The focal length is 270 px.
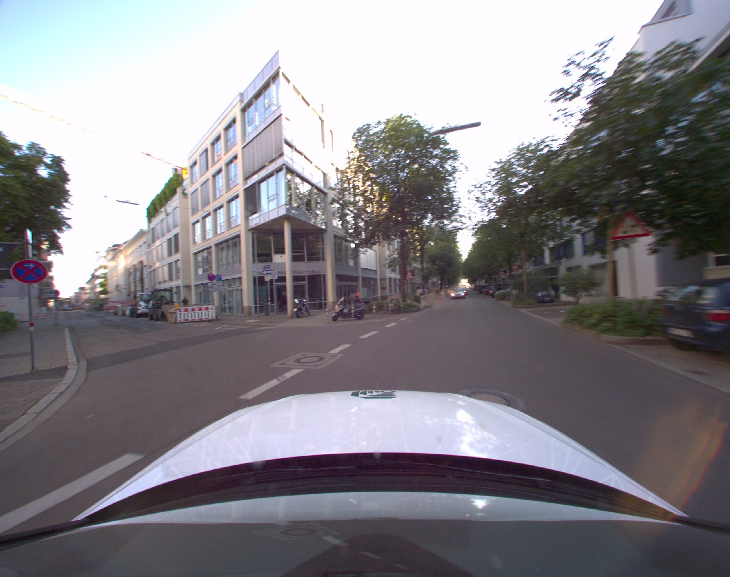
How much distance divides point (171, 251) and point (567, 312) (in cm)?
4073

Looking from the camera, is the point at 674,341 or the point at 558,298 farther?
the point at 558,298

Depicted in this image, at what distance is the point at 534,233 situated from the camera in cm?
1962

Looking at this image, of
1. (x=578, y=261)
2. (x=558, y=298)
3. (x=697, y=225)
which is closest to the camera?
(x=697, y=225)

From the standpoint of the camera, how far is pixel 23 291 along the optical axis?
2982 cm

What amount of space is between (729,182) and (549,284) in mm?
18288

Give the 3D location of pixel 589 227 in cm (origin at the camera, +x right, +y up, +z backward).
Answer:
(766, 204, -956)

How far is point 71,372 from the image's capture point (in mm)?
6506

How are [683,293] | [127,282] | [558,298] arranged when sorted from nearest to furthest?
[683,293], [558,298], [127,282]

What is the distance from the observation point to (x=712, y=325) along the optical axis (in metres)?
4.67

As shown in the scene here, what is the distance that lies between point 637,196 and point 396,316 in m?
11.6

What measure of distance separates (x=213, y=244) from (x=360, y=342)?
75.3 feet

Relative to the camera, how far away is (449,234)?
25127 mm

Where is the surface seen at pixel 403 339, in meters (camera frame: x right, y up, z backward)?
(0.98, -1.52, -7.93)

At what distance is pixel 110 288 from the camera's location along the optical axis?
78.5 m

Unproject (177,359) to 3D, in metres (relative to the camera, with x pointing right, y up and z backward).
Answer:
(-5.00, -1.86, -7.08)

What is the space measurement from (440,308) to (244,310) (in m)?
15.0

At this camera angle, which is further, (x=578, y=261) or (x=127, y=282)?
(x=127, y=282)

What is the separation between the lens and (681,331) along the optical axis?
525cm

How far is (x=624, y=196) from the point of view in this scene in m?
6.52

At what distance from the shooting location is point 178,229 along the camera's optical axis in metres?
32.2

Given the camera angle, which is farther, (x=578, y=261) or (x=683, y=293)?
(x=578, y=261)

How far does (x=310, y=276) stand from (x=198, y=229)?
1473cm
